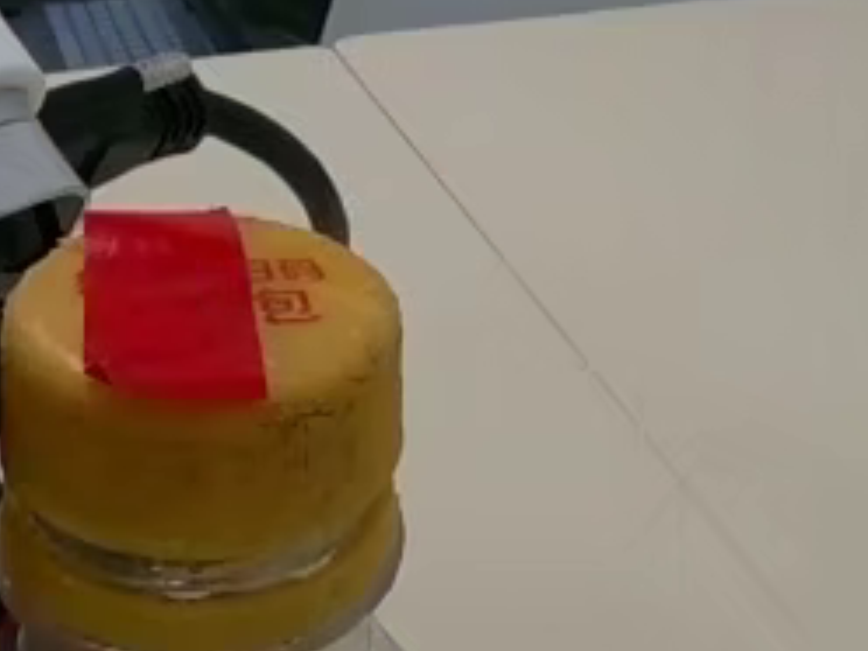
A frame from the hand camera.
### How far should the jaws open to grab the red label at (166, 274) in meters?
0.011 m

### Along the viewing direction, how far away is the red label at (166, 274)?
A. 0.019 m B. 0.042 m C. 0.009 m D. 0.092 m
D. 0.092 m

